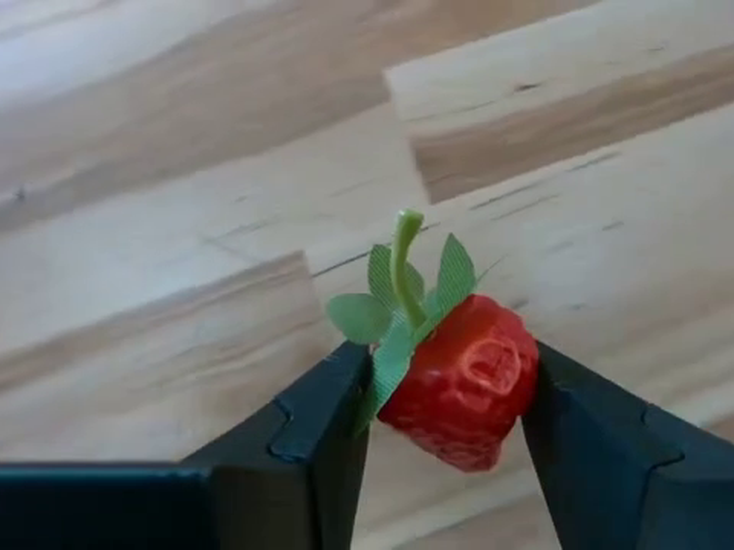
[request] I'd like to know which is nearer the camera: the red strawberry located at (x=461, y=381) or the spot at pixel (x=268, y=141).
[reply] The red strawberry located at (x=461, y=381)
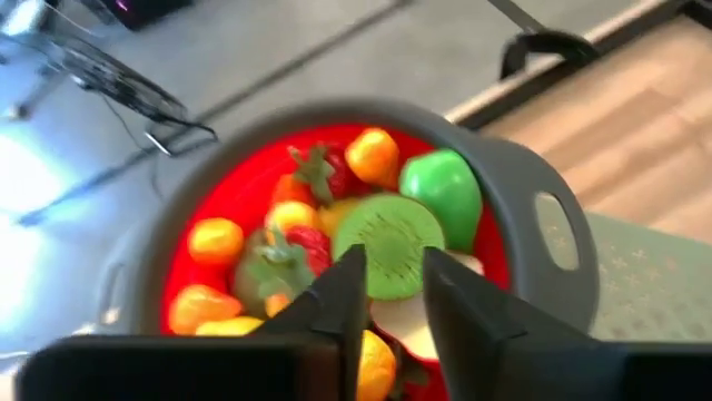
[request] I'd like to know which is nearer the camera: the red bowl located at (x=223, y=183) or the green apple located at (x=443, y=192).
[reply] The green apple
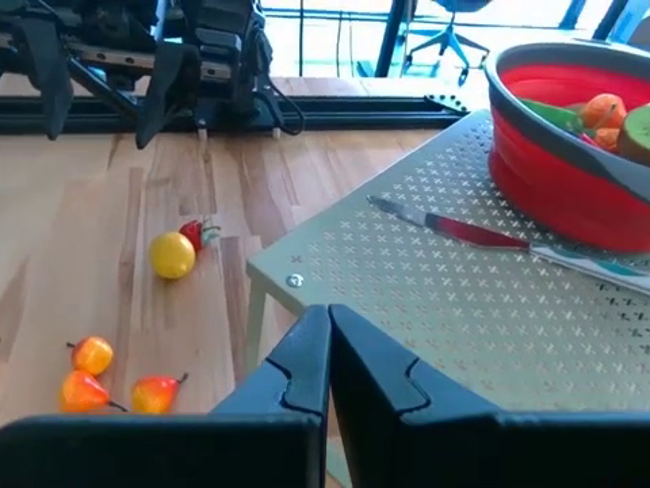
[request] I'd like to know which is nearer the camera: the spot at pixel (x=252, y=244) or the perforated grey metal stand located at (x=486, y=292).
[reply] The perforated grey metal stand located at (x=486, y=292)
